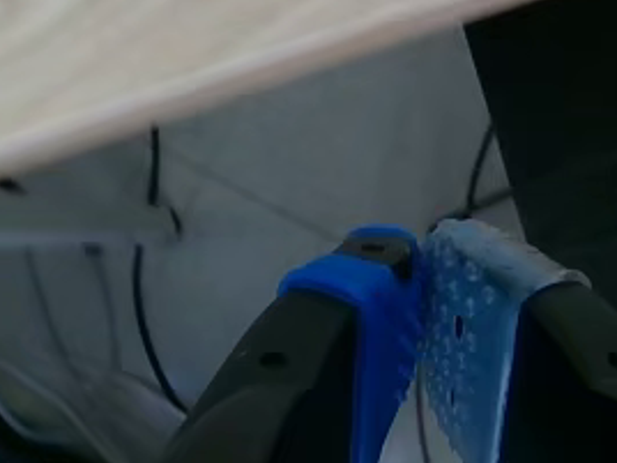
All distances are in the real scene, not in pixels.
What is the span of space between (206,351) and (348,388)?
83.0 cm

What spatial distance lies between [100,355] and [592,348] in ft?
2.94

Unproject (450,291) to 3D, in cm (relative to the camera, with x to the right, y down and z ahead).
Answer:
(1.9, 0.8, 12.1)

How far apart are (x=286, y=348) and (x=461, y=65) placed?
2.611 ft

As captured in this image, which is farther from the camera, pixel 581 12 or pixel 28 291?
pixel 28 291

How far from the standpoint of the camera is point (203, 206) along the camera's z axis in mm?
919

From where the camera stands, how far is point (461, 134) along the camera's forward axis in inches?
33.85

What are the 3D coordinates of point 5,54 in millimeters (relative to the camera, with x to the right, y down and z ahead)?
(-57, -33, 173)

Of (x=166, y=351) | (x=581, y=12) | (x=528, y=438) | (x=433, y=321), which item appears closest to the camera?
(x=528, y=438)

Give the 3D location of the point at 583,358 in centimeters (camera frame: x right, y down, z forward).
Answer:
(2.8, 1.3, 9.0)

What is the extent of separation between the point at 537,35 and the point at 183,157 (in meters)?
0.60

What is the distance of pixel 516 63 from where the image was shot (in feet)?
1.22

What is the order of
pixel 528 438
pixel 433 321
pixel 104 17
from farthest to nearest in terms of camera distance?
pixel 104 17
pixel 433 321
pixel 528 438

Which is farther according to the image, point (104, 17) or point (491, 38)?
point (491, 38)

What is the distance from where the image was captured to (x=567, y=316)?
0.319ft

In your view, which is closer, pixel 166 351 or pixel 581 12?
pixel 581 12

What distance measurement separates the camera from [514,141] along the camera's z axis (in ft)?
1.23

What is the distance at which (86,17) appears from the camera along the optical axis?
169 mm

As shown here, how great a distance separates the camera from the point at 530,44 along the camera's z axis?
37.1 cm

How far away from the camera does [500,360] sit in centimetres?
10.6

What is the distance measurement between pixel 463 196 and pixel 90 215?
345 mm

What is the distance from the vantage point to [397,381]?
0.12 meters

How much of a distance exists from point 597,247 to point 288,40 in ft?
0.78
